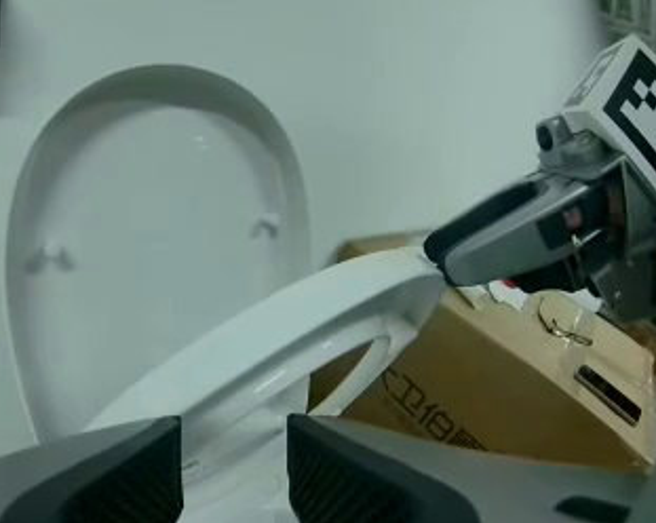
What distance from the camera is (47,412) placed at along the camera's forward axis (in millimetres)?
240

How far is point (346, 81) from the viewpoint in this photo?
24.94 inches

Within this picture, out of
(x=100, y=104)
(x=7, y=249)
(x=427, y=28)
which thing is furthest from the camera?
(x=427, y=28)

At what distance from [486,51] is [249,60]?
0.865 m

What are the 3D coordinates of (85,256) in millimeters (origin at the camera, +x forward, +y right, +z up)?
(249, -231, 6)

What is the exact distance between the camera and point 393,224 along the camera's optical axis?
991mm

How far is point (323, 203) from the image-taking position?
75.5cm

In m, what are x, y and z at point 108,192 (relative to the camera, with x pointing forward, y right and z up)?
(0.252, -0.206, 0.069)

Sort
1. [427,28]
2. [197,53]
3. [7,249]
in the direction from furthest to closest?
[427,28] > [197,53] > [7,249]

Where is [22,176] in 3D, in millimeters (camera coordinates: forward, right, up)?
(166, -227, 69)

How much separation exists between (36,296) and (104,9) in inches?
15.56

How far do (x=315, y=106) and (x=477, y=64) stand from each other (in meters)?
0.675

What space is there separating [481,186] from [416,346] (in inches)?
34.17

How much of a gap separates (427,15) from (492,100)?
0.501 meters

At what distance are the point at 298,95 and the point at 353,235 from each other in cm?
41.4

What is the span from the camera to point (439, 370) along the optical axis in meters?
0.706

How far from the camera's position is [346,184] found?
30.59 inches

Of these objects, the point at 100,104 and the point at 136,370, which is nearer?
the point at 100,104

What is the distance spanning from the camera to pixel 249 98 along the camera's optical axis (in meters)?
0.316

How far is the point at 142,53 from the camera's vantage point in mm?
359

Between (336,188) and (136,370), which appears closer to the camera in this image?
(136,370)

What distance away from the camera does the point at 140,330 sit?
12.49 inches
